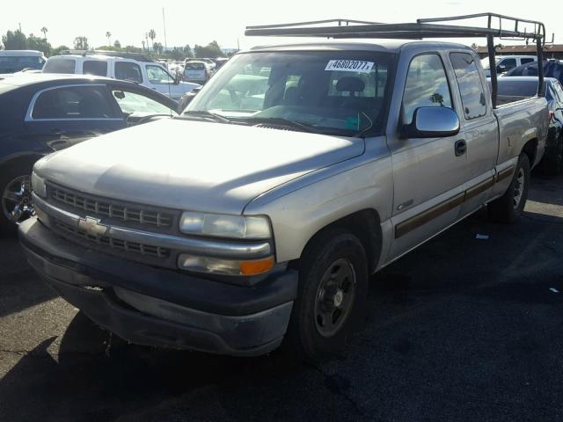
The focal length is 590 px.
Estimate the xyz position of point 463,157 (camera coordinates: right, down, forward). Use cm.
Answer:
(142, -42, 461)

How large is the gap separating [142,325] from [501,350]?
2258 mm

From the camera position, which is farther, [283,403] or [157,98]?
[157,98]

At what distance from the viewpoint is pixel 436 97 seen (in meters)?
4.41

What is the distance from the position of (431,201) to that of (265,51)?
1.72 meters

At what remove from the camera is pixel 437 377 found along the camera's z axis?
3.39m

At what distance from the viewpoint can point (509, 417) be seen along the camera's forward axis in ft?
9.95

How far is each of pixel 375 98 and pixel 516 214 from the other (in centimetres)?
347

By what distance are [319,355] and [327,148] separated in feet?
3.95

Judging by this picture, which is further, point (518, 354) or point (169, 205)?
point (518, 354)

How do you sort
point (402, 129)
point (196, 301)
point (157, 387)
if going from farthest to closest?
point (402, 129)
point (157, 387)
point (196, 301)

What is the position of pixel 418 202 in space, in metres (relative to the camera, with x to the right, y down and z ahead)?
(0.96, -0.06, 4.11)

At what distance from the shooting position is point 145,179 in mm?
2963

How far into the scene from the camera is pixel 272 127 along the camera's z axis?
3801mm

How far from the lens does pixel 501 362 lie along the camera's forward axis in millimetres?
3568

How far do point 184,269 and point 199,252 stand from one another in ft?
0.44

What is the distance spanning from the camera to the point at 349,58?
4.07 m

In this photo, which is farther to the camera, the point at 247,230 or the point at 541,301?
the point at 541,301

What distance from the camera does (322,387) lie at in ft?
10.7

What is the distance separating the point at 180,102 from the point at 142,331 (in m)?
2.69

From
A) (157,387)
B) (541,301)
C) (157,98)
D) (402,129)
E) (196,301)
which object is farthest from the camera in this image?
(157,98)

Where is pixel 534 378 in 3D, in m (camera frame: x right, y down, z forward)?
(1.46, 0.97, 3.39)

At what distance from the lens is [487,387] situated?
3293 mm
